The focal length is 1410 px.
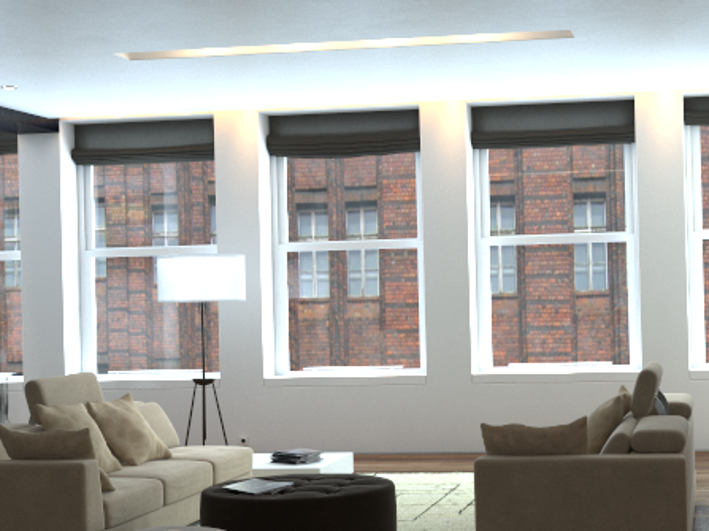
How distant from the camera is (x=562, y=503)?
654 centimetres

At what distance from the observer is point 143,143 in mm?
13013

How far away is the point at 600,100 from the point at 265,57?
11.7 ft

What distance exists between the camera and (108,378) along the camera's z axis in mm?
13127

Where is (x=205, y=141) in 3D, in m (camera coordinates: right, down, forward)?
(-1.32, -1.11, 12.87)

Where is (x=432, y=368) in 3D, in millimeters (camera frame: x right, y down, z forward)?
(667, 883, 12035)

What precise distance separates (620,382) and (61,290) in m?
5.04

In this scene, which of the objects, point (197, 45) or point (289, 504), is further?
point (197, 45)

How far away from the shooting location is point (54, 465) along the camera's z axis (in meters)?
7.20

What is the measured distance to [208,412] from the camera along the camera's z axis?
12534mm

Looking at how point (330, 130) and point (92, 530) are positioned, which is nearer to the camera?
point (92, 530)

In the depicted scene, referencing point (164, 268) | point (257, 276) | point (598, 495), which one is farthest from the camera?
point (257, 276)

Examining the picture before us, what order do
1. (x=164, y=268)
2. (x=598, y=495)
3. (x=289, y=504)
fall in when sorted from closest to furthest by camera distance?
(x=598, y=495) → (x=289, y=504) → (x=164, y=268)

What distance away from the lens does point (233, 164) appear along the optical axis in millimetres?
12503

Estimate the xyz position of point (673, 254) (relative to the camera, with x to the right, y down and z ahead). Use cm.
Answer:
(265, -9, 1153)

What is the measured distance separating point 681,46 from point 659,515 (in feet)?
13.0

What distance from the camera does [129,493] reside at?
7.67 m

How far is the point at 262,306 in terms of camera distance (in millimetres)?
12439

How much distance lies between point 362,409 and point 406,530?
161 inches

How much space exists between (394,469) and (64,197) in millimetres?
4115

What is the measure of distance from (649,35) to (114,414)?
161 inches

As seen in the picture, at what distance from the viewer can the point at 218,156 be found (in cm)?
1254
